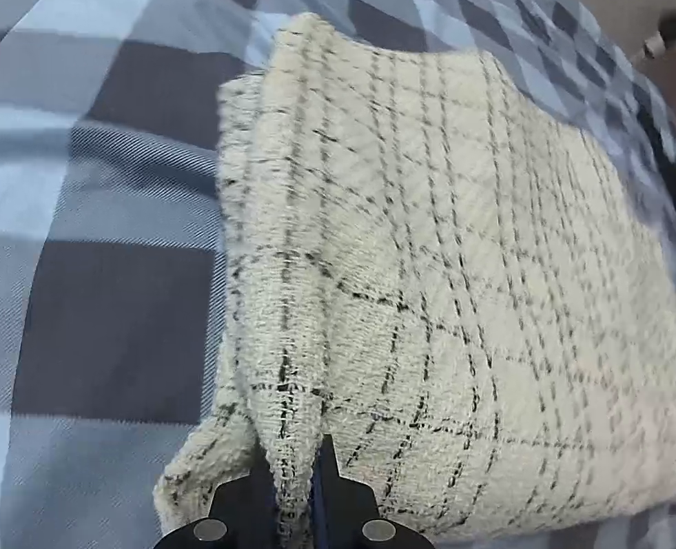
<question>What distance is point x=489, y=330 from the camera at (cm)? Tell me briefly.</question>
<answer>Approximately 17.1 cm.</answer>
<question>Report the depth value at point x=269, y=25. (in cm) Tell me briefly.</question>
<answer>About 25.4 cm.</answer>
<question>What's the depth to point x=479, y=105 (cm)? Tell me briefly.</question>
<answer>It's roughly 24.8 cm from the lens.</answer>
